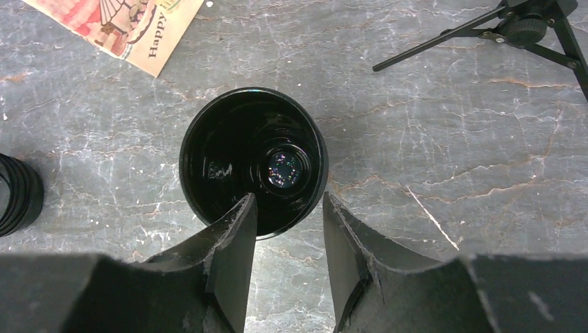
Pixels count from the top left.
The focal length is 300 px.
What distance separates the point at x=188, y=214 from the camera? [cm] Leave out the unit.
30.7
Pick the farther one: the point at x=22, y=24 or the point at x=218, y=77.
point at x=22, y=24
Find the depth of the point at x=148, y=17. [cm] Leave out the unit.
27.4
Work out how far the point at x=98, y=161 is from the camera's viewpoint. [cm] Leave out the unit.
33.3
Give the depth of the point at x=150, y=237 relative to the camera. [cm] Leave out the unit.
31.4
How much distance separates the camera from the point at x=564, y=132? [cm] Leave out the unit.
24.8
